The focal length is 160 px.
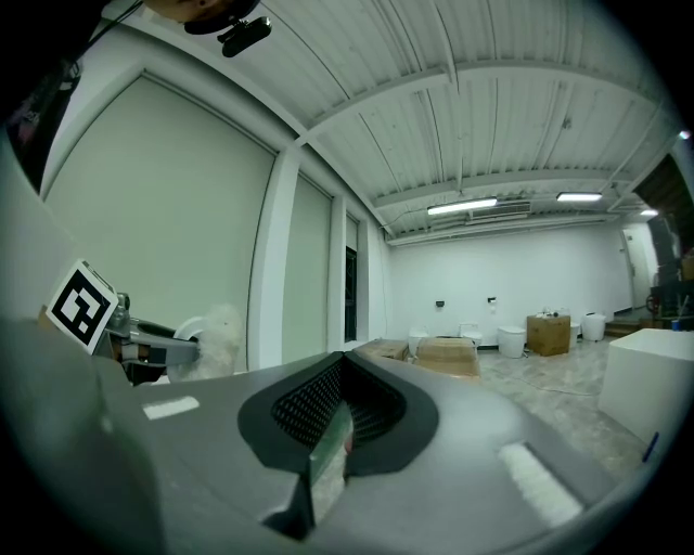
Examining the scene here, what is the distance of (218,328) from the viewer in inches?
6.46

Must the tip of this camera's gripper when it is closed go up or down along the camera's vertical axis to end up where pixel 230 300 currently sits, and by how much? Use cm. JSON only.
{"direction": "down", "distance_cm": 15.1}

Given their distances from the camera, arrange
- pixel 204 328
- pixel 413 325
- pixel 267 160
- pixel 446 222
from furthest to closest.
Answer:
1. pixel 413 325
2. pixel 446 222
3. pixel 267 160
4. pixel 204 328

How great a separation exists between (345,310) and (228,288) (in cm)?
187.4

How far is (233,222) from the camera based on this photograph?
106.5cm

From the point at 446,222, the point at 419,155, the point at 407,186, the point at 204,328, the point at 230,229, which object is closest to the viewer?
the point at 204,328

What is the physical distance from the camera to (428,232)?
307.2 cm

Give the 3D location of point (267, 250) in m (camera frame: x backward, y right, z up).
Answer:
(-1.128, -0.580, 0.157)

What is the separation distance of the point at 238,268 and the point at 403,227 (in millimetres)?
3317

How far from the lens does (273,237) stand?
118.2 centimetres

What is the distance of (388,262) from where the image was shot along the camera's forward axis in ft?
11.403

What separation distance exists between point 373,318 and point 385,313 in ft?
1.824

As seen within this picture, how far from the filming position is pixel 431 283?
10.593ft

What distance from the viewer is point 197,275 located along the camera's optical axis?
2.764 feet

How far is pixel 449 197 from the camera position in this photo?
2325 mm

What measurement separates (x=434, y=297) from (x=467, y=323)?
839mm

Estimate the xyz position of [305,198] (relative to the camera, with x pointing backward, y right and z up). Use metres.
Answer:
(-1.745, -0.468, 0.836)

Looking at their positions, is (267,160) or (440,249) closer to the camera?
(267,160)

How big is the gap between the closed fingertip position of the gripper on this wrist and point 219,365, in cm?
15.7

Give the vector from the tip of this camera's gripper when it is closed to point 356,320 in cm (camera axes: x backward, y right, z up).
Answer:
(-242.5, 16.2, -70.9)

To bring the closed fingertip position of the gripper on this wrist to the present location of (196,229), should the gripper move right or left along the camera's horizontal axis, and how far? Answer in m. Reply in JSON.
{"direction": "left", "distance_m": 0.978}

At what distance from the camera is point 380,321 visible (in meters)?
2.745

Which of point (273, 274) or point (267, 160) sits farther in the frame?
point (267, 160)

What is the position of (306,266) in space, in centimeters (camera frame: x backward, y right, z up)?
(-169.3, -42.2, 6.5)

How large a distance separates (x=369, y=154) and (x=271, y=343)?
2.240 m

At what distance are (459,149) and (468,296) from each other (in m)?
2.644

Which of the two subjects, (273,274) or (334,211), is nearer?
(273,274)
